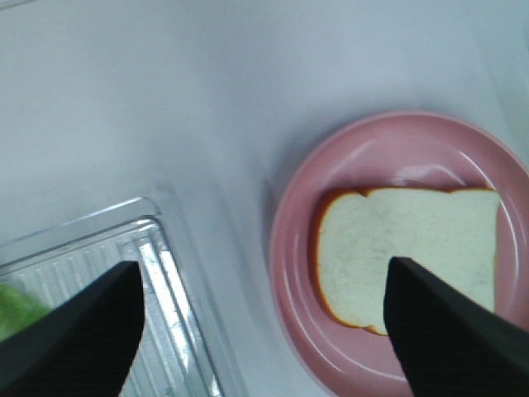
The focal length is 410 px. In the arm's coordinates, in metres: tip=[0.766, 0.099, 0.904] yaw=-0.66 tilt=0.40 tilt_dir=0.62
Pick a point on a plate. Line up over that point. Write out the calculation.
Plate: pixel (410, 148)
Where the gripper would land: (228, 227)
Offset right in the picture: about 0.132 m
Offset up in the picture: about 0.060 m
Picture right, in the arm's axes = (cos(yaw), sin(yaw)) = (cos(-0.66), sin(-0.66)) = (0.790, -0.613)
Picture up, in the arm's axes = (-sin(yaw), cos(yaw)) = (0.613, 0.790)
Move = offset right * picture right + offset up * picture up = 0.132 * (0.790, -0.613) + 0.060 * (0.613, 0.790) = (0.141, -0.034) m
New position = tip + move = (0.766, 0.099) + (0.141, -0.034) = (0.907, 0.065) m
Distance to move = sqrt(0.141^2 + (-0.034)^2) = 0.145 m
Already lined up (within 0.02 m)? 0.145 >= 0.02, so no
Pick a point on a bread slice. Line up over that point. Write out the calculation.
Bread slice: pixel (362, 227)
Where the gripper would land: (228, 227)
Offset right in the picture: about 0.090 m
Offset up in the picture: about 0.003 m
Picture right, in the arm's axes = (cos(yaw), sin(yaw)) = (cos(-0.66), sin(-0.66)) = (0.790, -0.613)
Picture up, in the arm's axes = (-sin(yaw), cos(yaw)) = (0.613, 0.790)
Move = offset right * picture right + offset up * picture up = 0.090 * (0.790, -0.613) + 0.003 * (0.613, 0.790) = (0.073, -0.053) m
New position = tip + move = (0.766, 0.099) + (0.073, -0.053) = (0.839, 0.046) m
Distance to move = sqrt(0.073^2 + (-0.053)^2) = 0.090 m
Already lined up (within 0.02 m)? 0.090 >= 0.02, so no
